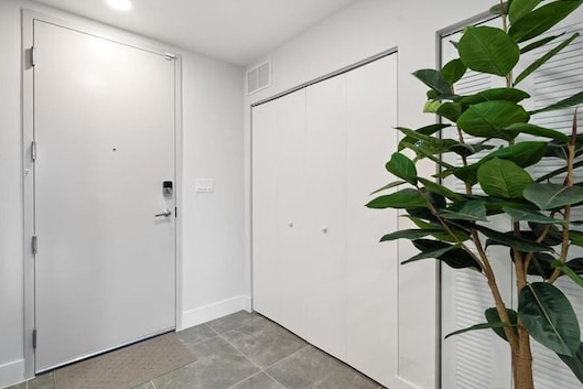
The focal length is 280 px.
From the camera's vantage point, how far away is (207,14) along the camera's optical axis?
6.82 feet

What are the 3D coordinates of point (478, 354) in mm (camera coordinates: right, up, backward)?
(931, -794, -1440)

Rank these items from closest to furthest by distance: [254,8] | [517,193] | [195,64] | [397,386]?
[517,193] → [397,386] → [254,8] → [195,64]

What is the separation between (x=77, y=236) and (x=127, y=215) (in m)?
0.35

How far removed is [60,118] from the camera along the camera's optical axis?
197 cm

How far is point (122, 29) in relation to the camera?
2.24 m

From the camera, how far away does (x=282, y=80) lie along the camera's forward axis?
8.19 feet

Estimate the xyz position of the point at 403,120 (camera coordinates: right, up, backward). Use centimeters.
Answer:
(65, 43, -165)

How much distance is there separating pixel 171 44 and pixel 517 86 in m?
2.55

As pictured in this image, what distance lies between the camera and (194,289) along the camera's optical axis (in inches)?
104

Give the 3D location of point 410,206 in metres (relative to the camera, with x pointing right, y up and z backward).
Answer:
(0.42, -0.04, -1.02)

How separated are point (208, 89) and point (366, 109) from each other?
1.60 meters

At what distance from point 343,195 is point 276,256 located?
38.1 inches

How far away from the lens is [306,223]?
7.63 feet

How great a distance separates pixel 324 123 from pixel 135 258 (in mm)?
1871

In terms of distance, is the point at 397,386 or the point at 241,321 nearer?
the point at 397,386

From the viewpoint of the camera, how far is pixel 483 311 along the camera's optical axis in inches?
55.9

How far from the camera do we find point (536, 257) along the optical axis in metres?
1.03

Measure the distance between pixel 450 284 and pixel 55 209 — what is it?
8.45 feet

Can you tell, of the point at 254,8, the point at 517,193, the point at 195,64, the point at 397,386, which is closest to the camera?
the point at 517,193

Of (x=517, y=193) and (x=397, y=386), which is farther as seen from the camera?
(x=397, y=386)

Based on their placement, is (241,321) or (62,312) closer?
(62,312)

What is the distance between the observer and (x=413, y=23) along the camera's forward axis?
1.61 m
